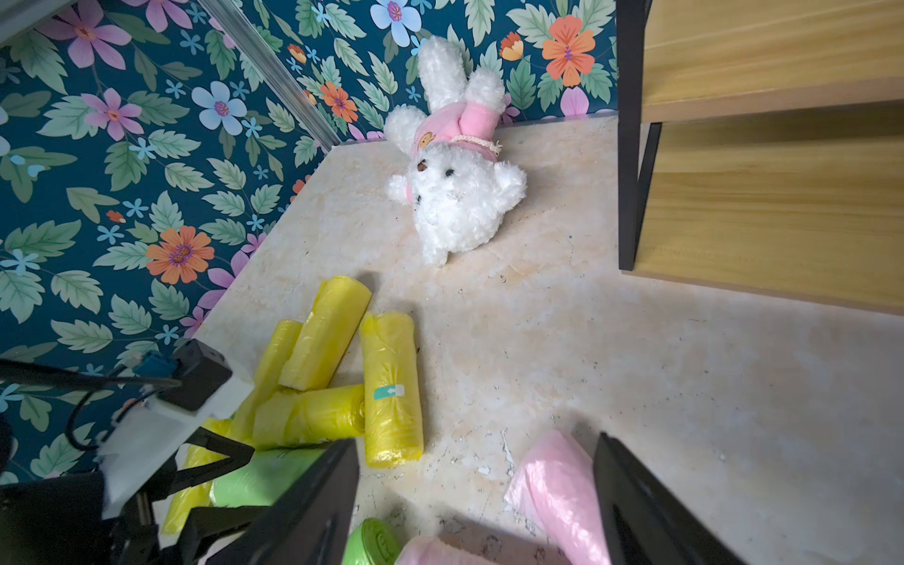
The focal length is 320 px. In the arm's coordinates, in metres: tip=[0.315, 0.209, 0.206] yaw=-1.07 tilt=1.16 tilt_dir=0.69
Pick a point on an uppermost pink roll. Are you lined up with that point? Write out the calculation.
Uppermost pink roll: pixel (558, 489)
Going straight down, the gripper lands at: (566, 500)
Gap right in the picture ≈ -0.003 m
Gap up in the picture ≈ 0.006 m
Picture right, in the arm's axes = (cos(yaw), sin(yaw)) = (cos(-1.07), sin(-1.07)) = (0.480, -0.877)
Picture up, in the arm's axes = (-sin(yaw), cos(yaw)) = (0.877, 0.480)
Move = gap right * picture right + gap up * picture up = -0.003 * (0.480, -0.877) + 0.006 * (0.877, 0.480) = (0.004, 0.006) m
Target = tip + move = (0.315, 0.209) + (0.004, 0.006) = (0.319, 0.215) m
Length of the move = sqrt(0.004^2 + 0.006^2) = 0.007 m
Lined up (within 0.02 m)? 0.007 < 0.02, so yes
